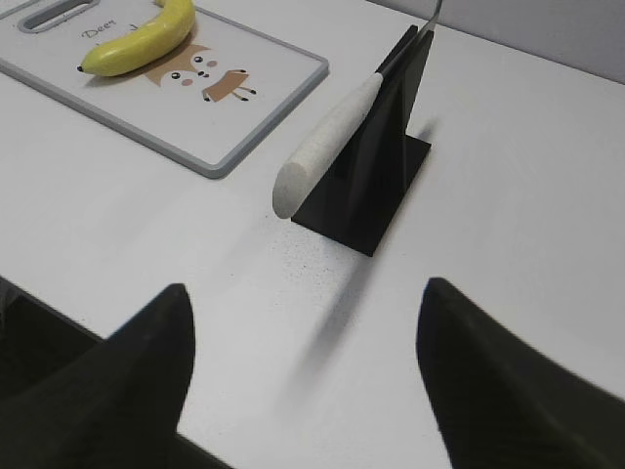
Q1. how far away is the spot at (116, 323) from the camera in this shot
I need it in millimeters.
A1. about 348 mm

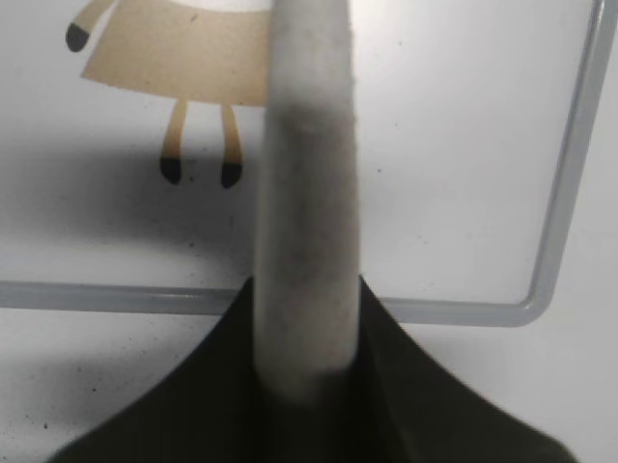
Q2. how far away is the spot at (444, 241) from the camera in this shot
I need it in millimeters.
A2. about 141 mm

